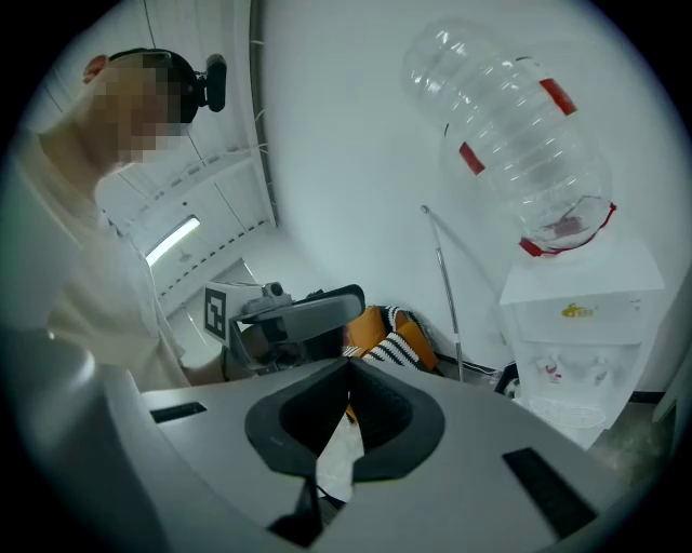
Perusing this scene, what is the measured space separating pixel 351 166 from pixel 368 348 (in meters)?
1.171

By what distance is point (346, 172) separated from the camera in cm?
81.3

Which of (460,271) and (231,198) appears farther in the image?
(231,198)

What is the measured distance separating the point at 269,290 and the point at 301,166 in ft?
4.497

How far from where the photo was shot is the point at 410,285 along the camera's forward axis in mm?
963

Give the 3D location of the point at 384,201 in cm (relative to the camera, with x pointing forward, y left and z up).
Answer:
(73.7, -17.0, 37.2)

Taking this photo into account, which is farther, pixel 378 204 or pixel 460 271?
pixel 378 204

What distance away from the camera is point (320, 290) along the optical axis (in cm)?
302.2

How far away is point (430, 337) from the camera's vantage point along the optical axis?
110.4 cm

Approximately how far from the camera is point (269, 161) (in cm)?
162.4

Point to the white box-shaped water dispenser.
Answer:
(580, 347)

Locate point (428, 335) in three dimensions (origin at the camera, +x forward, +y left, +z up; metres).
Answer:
(1.110, -0.594, -0.429)

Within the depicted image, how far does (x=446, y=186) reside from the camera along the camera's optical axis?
463 millimetres

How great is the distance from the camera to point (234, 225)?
2545 mm

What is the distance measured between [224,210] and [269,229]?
1207 mm

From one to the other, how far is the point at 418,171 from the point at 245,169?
7.331 ft

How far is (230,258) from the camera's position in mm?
2951

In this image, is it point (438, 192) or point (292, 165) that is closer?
point (438, 192)
